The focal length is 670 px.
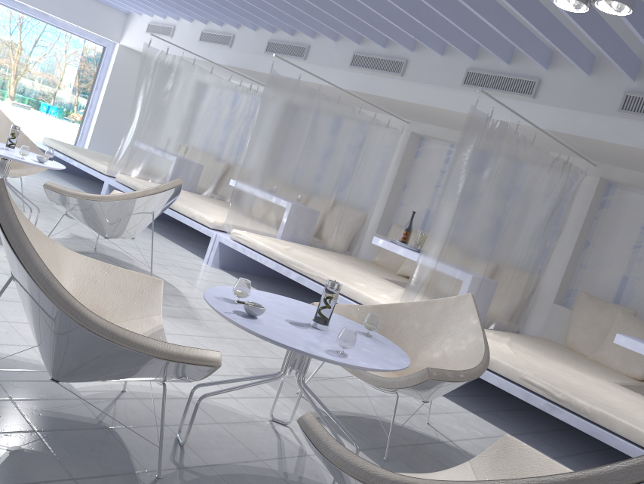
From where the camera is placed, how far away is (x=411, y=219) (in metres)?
5.88

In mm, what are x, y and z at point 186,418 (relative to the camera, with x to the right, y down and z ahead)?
(-539, 704, 2675)

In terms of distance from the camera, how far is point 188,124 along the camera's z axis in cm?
804

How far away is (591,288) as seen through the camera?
5.91 metres

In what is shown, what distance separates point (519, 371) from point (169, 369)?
99.3 inches

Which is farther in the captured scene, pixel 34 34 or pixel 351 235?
pixel 34 34

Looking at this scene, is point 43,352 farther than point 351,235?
No

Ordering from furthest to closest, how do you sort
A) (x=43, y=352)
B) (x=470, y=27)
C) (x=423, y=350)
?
(x=470, y=27), (x=423, y=350), (x=43, y=352)

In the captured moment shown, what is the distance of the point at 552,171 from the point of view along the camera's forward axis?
17.7 feet

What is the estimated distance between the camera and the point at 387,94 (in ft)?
20.7

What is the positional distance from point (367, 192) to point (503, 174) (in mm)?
2518

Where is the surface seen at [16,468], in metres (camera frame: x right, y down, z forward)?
(-0.88, 0.65, 1.95)

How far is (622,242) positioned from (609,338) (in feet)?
3.12

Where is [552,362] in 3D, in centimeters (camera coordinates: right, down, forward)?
(159, 83, 459)

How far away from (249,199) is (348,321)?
3.50 meters

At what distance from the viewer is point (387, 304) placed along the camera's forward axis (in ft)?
12.1

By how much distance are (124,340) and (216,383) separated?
2.20 ft

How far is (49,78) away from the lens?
37.1 feet

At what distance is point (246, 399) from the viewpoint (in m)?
3.11

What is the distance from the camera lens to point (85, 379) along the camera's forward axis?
2.08 metres

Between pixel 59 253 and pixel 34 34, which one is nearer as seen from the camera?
pixel 59 253

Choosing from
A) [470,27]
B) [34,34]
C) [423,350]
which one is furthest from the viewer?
[34,34]

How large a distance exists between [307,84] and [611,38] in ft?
12.0
